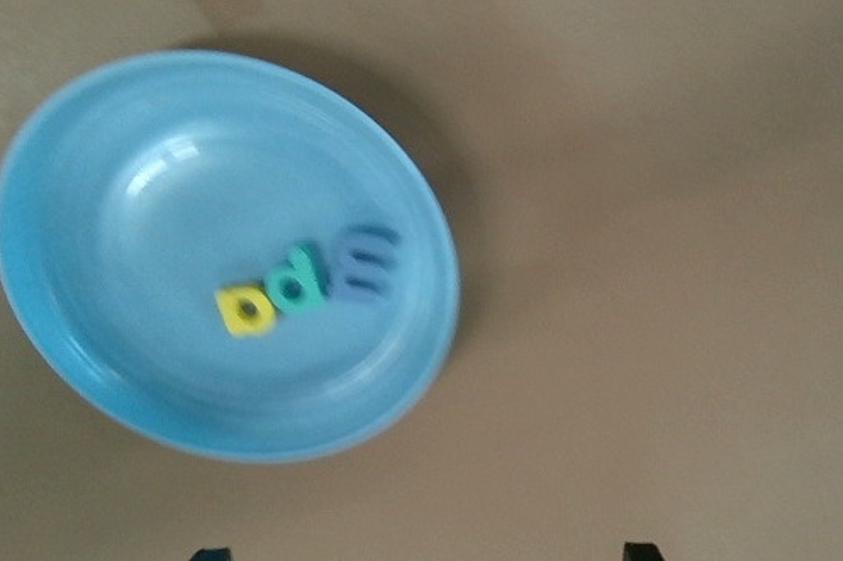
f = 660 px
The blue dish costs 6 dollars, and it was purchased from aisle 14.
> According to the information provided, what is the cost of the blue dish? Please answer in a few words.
6 dollars
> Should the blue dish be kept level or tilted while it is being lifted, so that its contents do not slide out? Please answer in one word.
Level
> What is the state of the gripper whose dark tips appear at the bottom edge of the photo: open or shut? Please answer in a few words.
Open, with tips apart
> Width across the blue plate at pixel x=95, y=183, please. Answer in a sentence.
Measured across, the blue plate at pixel x=95, y=183 comes to 19.8 centimetres.
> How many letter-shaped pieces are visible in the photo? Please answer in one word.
Three
